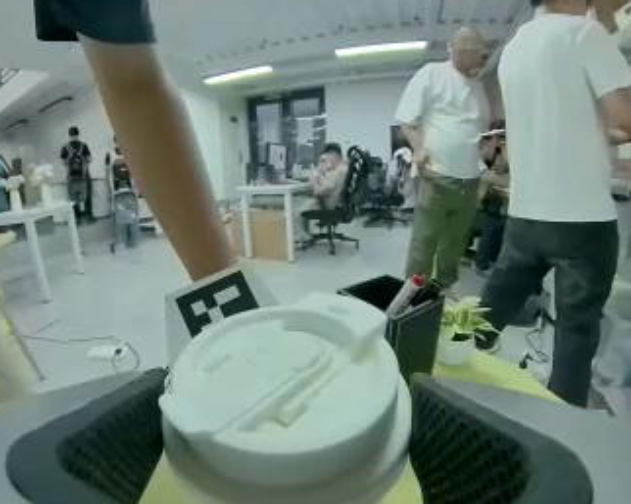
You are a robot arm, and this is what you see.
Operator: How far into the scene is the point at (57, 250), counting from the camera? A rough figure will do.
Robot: In this image, the depth of the point at (57, 250) is roughly 329 cm.
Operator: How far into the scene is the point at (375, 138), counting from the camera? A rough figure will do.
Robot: In this image, the depth of the point at (375, 138) is roughly 532 cm.
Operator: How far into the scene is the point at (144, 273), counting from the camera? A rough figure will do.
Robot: In this image, the depth of the point at (144, 273) is roughly 272 cm.
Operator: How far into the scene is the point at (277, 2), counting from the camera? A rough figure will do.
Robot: In this image, the depth of the point at (277, 2) is roughly 280 cm.
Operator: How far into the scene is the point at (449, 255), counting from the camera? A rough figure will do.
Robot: In this image, the depth of the point at (449, 255) is roughly 147 cm.
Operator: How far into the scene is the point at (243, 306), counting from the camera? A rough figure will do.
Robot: In this image, the depth of the point at (243, 306) is roughly 20 cm.
